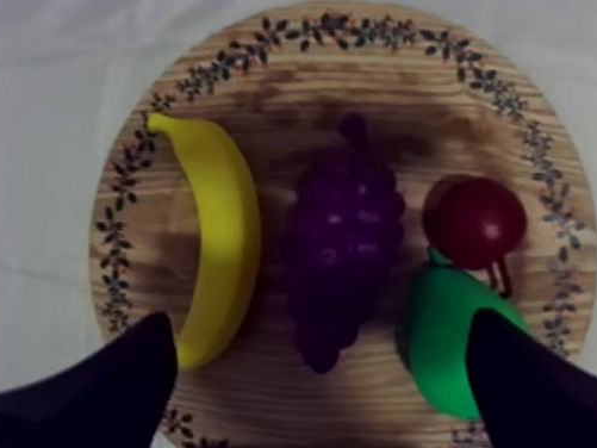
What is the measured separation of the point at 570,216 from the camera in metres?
0.230

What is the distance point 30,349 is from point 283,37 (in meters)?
0.277

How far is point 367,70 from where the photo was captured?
9.96 inches

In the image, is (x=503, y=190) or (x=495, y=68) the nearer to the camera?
(x=503, y=190)

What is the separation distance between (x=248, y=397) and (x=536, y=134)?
22.8 cm

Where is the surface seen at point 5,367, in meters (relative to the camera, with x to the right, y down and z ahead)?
(-0.229, 0.109, 0.295)

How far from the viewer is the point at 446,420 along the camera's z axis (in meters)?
0.242

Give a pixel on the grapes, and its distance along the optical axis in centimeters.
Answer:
(341, 268), 20.3 centimeters

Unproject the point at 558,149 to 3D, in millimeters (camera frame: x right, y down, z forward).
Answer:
(146, -43, 231)

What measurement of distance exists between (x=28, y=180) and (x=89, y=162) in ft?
0.189

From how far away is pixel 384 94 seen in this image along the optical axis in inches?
9.95

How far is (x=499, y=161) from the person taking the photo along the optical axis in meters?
0.240

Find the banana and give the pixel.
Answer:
(219, 244)

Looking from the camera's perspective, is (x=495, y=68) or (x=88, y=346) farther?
(x=88, y=346)

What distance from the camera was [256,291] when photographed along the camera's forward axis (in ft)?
0.870

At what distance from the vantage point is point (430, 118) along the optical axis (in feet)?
0.816

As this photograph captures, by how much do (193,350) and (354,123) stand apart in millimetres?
153

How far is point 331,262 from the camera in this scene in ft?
0.664
